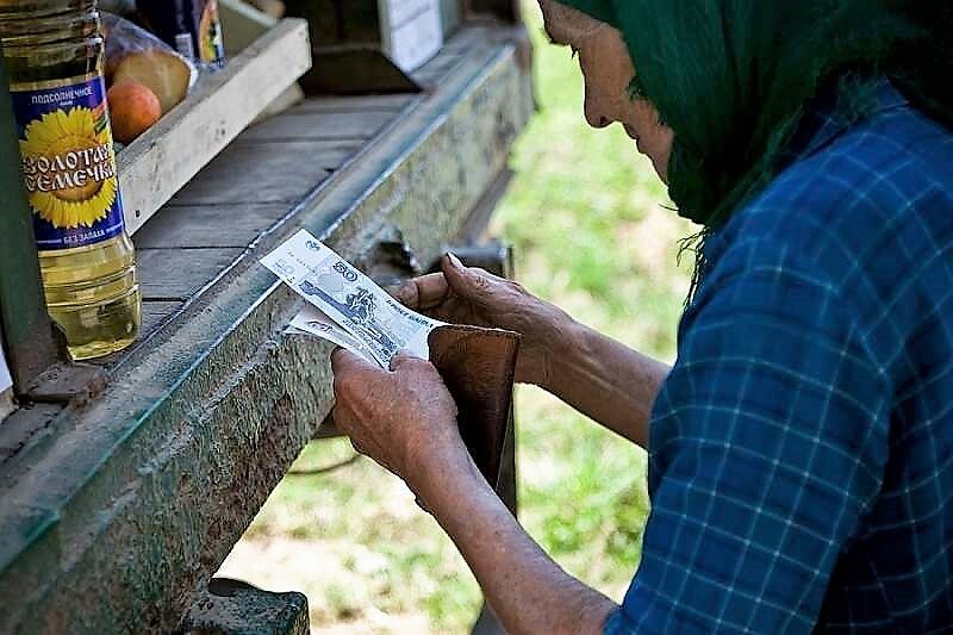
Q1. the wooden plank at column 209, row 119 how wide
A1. 4.9 centimeters

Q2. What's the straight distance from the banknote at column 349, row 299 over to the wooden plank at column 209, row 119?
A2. 23.9 centimeters

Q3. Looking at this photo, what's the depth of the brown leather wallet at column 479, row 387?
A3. 157.1 centimeters

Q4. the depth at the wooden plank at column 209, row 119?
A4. 177.2 centimeters

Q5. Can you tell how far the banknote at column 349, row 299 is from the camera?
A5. 162.5 centimeters

